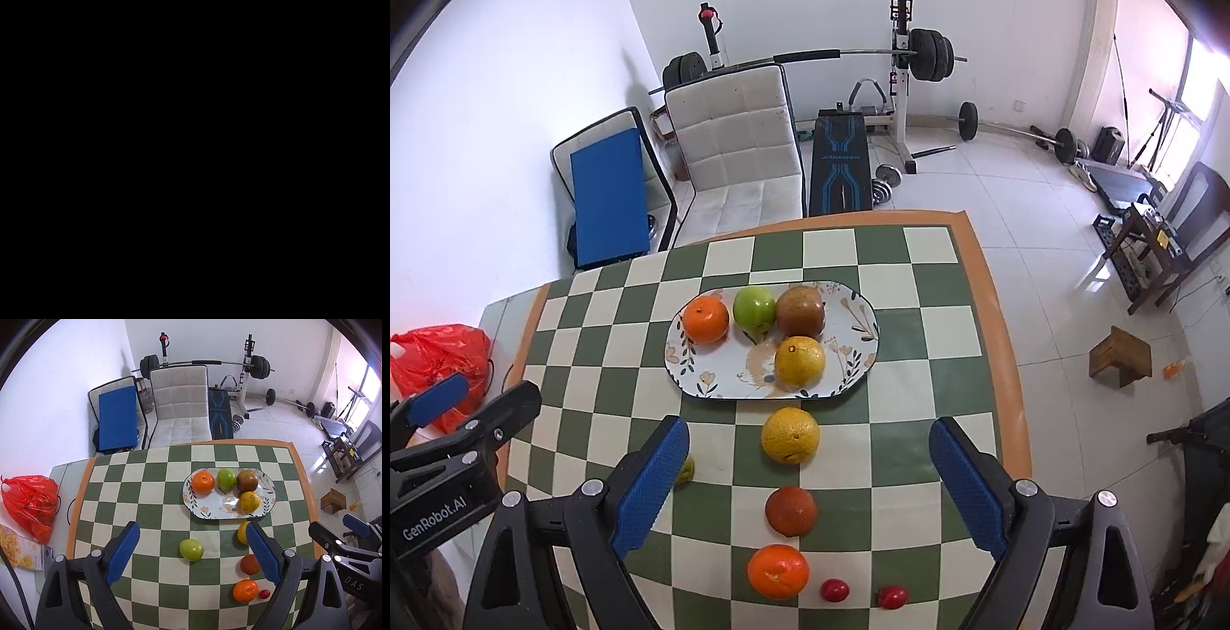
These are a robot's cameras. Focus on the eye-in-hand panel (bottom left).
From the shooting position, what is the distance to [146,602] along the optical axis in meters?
0.278

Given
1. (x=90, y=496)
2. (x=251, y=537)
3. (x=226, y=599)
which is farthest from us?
(x=90, y=496)

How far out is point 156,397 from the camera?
916mm

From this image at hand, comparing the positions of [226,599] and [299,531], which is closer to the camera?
[226,599]

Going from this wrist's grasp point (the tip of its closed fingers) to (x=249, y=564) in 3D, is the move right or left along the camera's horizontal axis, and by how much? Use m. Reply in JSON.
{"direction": "right", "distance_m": 0.135}

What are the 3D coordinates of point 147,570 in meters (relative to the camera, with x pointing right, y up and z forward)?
(-0.119, -0.238, 0.326)

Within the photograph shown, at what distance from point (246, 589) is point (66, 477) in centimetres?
79.4

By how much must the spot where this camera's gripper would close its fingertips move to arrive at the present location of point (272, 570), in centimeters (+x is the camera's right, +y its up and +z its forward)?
(4.7, -1.7, -6.6)

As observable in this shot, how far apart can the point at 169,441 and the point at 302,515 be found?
33.72 inches

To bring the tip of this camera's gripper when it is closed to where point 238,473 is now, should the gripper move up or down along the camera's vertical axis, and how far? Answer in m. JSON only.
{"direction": "up", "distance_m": 0.058}

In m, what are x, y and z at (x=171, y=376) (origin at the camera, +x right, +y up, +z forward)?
(-0.137, 0.704, 0.799)

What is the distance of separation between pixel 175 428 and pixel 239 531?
88.7cm

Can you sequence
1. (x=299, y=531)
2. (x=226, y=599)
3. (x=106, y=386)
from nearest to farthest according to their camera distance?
1. (x=226, y=599)
2. (x=299, y=531)
3. (x=106, y=386)

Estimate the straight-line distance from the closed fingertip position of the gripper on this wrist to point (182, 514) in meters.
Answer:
0.280

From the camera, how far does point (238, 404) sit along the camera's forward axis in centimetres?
186.1

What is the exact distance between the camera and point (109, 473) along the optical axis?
483 mm

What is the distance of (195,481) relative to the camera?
1.287 feet

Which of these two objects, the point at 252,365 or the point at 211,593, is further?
the point at 252,365

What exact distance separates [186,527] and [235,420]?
1.564 m

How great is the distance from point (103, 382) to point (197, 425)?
0.976m

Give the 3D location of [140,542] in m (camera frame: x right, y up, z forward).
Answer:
(-0.144, -0.169, 0.367)

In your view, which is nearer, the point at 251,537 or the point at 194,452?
the point at 251,537

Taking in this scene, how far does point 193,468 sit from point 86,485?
42.4 centimetres

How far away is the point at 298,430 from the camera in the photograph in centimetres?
160.7

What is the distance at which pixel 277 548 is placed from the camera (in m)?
0.073

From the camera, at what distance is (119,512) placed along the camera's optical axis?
409 mm

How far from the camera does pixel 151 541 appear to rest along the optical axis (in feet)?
1.205
